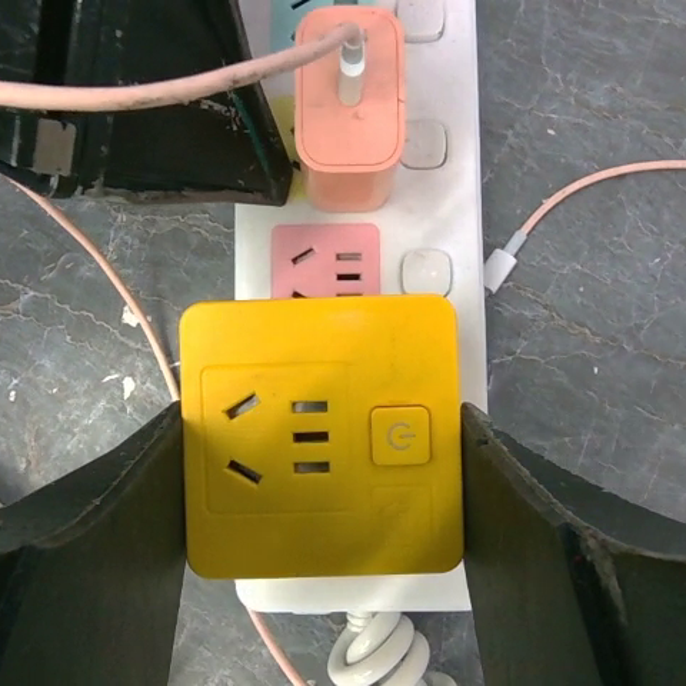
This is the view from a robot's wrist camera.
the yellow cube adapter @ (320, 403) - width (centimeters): 5.6
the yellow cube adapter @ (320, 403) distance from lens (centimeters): 12.6
